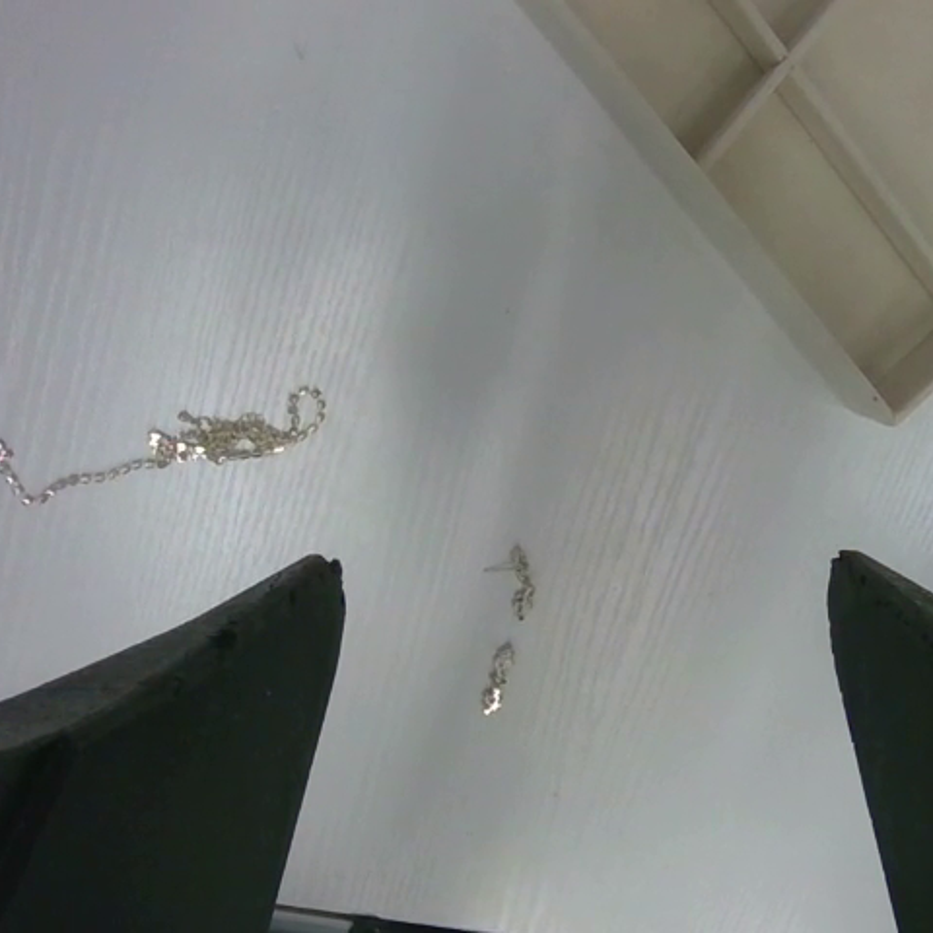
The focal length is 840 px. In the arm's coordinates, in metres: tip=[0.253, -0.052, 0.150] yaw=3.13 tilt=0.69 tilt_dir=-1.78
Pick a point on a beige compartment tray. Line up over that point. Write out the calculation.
Beige compartment tray: at (897, 144)
Where the gripper would land: (520, 441)
Gap right in the picture: about 0.127 m
Gap up in the picture: about 0.096 m
Picture right, in the arm's axes = (cos(yaw), sin(yaw)) = (cos(3.13), sin(3.13)) = (-1.000, 0.012)
Picture up, in the arm's axes = (-sin(yaw), cos(yaw)) = (-0.012, -1.000)
Move = gap right * picture right + gap up * picture up = 0.127 * (-1.000, 0.012) + 0.096 * (-0.012, -1.000) = (-0.128, -0.094) m
Goal = tip + move = (0.253, -0.052) + (-0.128, -0.094) = (0.125, -0.146) m
Length of the move = sqrt((-0.128)^2 + (-0.094)^2) = 0.159 m
Lined up to begin with (within 0.02 m)? 0.159 >= 0.02, so no
